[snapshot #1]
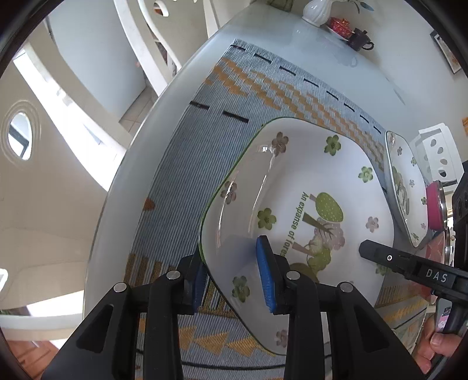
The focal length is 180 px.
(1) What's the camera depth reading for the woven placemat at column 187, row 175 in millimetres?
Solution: 136 millimetres
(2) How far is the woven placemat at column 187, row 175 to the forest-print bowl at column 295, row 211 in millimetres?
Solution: 89 millimetres
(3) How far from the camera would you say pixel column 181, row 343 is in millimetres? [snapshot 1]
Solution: 100 millimetres
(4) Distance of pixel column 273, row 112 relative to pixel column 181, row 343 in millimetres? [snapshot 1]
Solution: 233 millimetres
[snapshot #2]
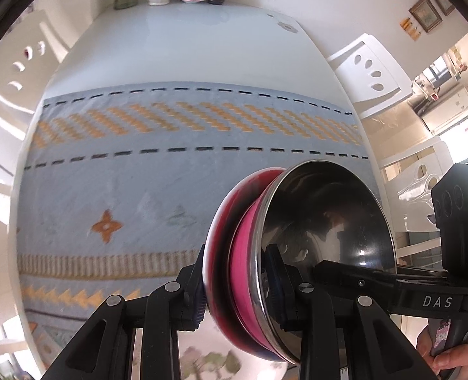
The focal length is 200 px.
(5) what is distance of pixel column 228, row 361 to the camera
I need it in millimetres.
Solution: 176 millimetres
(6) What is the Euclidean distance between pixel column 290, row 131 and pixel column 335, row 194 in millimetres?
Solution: 234 millimetres
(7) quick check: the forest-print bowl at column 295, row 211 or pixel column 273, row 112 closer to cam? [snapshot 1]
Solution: The forest-print bowl at column 295, row 211
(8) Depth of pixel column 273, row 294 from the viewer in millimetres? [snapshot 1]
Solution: 68 millimetres
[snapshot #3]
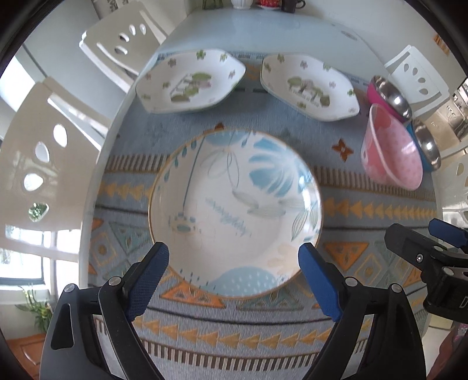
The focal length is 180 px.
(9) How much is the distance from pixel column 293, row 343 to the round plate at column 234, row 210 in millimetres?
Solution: 202 millimetres
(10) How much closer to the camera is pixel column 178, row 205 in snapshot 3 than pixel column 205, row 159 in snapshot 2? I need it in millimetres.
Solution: 65 millimetres
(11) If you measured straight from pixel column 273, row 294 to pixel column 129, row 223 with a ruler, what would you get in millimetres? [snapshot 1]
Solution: 108 millimetres
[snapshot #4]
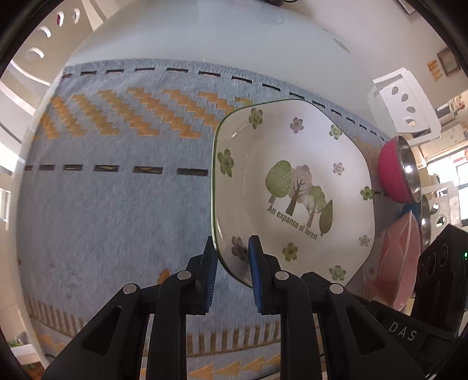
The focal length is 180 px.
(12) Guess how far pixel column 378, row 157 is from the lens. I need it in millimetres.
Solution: 243 millimetres
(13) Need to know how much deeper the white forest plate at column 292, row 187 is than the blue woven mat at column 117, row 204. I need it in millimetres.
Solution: 34 millimetres
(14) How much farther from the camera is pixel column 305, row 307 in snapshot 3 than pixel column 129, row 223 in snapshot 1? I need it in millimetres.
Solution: 68 millimetres
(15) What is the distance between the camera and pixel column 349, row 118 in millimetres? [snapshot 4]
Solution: 244 millimetres
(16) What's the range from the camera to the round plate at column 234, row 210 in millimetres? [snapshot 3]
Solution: 213 millimetres
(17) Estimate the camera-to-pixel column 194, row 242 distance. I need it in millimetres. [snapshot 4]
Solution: 139 millimetres
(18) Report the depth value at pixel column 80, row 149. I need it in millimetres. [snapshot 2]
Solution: 231 millimetres
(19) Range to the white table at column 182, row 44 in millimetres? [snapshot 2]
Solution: 357 millimetres
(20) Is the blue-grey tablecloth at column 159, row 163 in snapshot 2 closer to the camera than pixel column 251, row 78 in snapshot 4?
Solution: No
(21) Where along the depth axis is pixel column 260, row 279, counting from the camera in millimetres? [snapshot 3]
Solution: 180 millimetres
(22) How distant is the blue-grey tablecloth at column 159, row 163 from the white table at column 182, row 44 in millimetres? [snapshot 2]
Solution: 315 millimetres
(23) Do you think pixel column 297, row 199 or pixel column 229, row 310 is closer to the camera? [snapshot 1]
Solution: Pixel column 229, row 310
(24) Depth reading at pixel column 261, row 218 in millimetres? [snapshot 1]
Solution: 130 millimetres
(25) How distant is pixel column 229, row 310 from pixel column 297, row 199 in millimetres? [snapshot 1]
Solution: 102 millimetres
